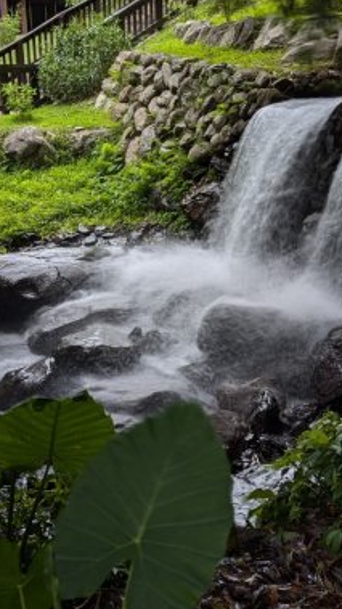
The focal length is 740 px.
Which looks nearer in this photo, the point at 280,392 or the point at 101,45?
the point at 280,392

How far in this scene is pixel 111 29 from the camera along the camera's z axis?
13.0m

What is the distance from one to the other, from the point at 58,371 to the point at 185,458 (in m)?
4.67

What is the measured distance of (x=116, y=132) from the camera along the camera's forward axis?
38.0 feet

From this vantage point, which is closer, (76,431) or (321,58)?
(76,431)

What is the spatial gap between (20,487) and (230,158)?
6700 mm

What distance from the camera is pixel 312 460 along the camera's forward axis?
9.99 ft

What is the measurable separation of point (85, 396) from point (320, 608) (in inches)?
46.2

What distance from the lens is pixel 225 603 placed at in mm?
2426

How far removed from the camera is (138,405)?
16.6 ft

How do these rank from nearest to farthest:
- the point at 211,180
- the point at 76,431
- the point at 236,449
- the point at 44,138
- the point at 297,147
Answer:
the point at 76,431 → the point at 236,449 → the point at 297,147 → the point at 211,180 → the point at 44,138

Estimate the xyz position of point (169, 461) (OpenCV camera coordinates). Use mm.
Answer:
(-2, 262, 1242)

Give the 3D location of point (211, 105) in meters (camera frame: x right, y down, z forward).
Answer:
(0.53, -2.65, 9.85)

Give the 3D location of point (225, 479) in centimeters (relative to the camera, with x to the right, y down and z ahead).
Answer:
(9, 29, 123)

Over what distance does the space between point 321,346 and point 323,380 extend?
58cm

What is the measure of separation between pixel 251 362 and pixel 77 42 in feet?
30.8

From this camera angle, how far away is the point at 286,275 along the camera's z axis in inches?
286

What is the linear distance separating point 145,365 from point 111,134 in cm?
641

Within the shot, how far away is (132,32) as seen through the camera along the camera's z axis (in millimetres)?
13655

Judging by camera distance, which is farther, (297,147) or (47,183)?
(47,183)

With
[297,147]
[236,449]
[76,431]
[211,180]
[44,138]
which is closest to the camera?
[76,431]

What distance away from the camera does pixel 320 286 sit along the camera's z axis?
6.83 meters

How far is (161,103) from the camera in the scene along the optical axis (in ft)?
36.0
